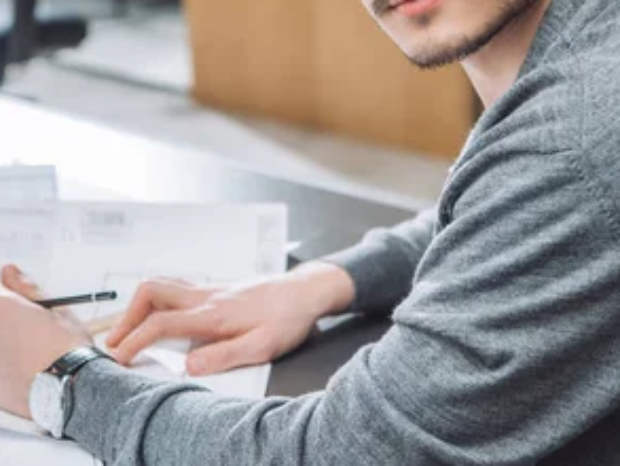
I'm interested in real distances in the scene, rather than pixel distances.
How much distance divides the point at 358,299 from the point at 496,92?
9.6 inches

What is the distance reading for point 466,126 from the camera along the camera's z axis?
366 centimetres

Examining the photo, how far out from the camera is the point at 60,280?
1185 millimetres

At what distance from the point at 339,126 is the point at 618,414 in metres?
3.06

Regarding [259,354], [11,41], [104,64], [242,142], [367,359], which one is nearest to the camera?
[367,359]

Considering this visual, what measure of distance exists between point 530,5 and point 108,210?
1.45 feet

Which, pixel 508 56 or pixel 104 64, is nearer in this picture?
pixel 508 56

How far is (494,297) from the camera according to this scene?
87 cm

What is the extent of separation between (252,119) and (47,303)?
306cm

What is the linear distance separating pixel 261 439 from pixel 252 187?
56 centimetres

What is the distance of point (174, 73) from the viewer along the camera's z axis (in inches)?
181

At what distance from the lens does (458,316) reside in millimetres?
872

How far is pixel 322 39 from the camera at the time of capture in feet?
12.8

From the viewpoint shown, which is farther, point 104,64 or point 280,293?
point 104,64

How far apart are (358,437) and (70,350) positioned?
258 millimetres

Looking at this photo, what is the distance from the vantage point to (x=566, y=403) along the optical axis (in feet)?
2.89

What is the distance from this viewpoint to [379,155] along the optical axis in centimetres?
380

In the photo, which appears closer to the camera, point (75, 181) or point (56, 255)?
point (56, 255)

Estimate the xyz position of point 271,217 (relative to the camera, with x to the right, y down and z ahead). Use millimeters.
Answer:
(-36, -15, 1298)

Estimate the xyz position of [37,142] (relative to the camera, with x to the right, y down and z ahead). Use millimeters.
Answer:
(-314, -103, 1566)

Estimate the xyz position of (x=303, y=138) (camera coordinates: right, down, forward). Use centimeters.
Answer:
(-2, -27, 396)

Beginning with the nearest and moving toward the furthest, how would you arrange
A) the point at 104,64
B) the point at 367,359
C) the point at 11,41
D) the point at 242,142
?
the point at 367,359 → the point at 11,41 → the point at 242,142 → the point at 104,64

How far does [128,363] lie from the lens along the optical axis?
1.09 metres
